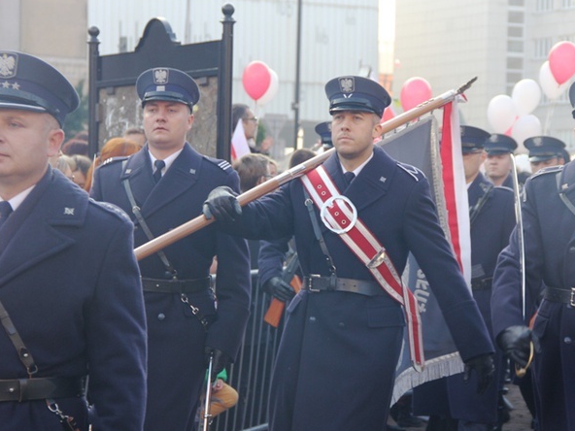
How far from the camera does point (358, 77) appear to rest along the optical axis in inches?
244

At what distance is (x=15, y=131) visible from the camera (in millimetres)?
3832

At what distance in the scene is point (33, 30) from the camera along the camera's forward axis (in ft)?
157

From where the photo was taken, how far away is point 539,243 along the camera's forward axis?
6.40 metres

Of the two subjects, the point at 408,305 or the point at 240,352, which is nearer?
the point at 408,305

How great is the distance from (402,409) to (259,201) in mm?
4503

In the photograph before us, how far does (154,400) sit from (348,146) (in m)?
1.57

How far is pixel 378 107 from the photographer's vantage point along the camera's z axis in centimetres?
618

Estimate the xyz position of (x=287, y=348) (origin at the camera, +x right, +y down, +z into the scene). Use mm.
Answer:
(-2, 649, 6118)

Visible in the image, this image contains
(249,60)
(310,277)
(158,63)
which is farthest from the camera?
(249,60)

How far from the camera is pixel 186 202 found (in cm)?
638

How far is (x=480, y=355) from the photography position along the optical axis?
594 cm

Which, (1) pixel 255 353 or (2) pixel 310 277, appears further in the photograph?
(1) pixel 255 353

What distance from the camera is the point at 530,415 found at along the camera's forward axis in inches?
424

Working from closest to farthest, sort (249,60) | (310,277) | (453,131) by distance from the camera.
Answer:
(310,277), (453,131), (249,60)

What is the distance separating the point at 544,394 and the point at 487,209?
3.03m

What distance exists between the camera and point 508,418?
10.4 meters

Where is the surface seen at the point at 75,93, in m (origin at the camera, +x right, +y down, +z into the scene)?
(-0.69, -0.40, 4.07)

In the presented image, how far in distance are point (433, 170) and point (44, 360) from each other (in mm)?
3977

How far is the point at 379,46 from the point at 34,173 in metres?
64.2

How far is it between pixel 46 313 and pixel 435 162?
12.9 ft

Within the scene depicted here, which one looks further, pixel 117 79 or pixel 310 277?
pixel 117 79

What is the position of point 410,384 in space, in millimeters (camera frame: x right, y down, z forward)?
(689, 951, 6999)
